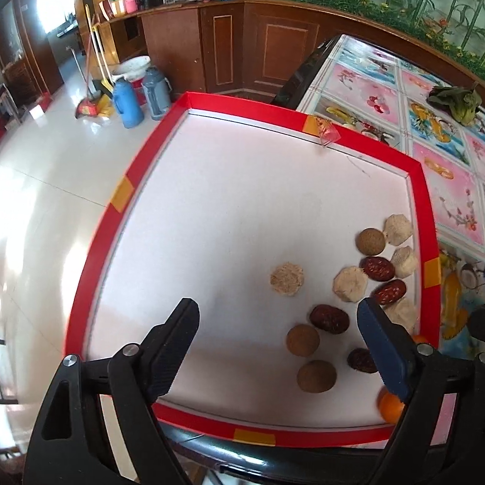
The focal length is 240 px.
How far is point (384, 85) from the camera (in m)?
0.34
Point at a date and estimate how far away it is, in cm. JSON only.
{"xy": [327, 318], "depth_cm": 14.6}
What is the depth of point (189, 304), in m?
0.10
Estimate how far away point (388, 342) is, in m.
0.08
